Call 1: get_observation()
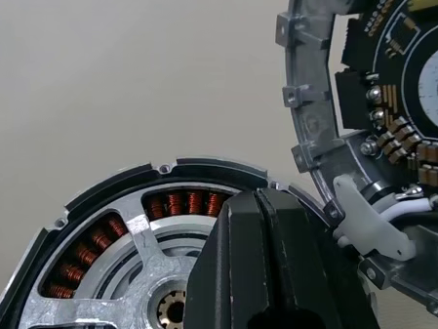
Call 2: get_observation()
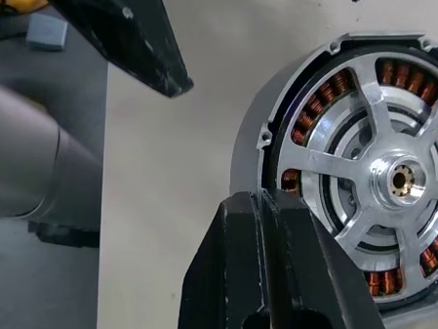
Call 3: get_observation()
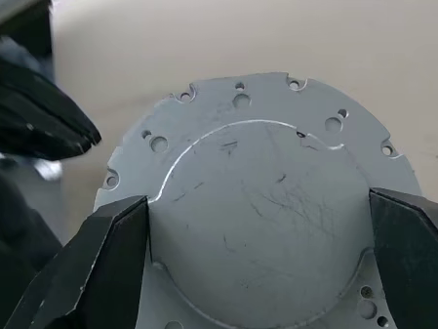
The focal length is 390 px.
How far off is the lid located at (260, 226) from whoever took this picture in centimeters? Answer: 9.6 centimetres.
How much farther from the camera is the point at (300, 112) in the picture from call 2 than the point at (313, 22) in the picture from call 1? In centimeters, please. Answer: 3.6 centimetres.
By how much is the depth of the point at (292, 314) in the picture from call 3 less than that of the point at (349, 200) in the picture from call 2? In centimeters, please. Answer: 2.3 centimetres.
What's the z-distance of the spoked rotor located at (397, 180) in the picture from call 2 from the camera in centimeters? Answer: 12.2 centimetres.
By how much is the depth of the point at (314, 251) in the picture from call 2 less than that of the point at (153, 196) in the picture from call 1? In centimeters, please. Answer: 3.9 centimetres.
